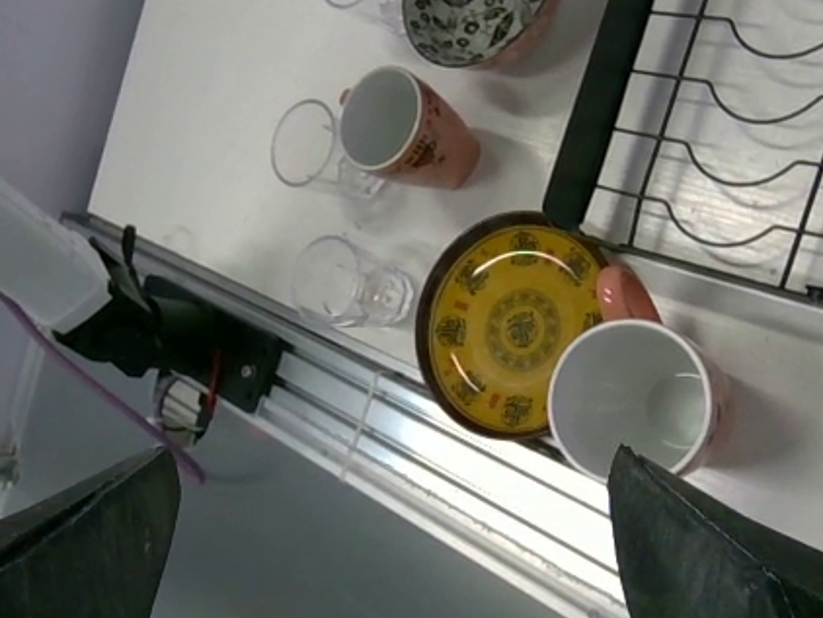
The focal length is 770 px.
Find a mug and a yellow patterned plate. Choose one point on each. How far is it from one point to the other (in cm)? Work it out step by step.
Mug: at (404, 133), depth ≈ 48.8 cm
Yellow patterned plate: at (508, 299), depth ≈ 52.1 cm
Gap in the image plane ≈ 12.4 cm
Depth gap = 52.1 − 48.8 = 3.3 cm
Distance = √(gap in the image plane² + depth gap²) = √(12.4² + 3.3²) = 12.8 cm
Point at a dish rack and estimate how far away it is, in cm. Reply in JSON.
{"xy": [798, 121], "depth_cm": 40.5}
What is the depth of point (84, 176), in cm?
86.6
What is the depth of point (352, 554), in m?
0.586
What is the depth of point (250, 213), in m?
0.683
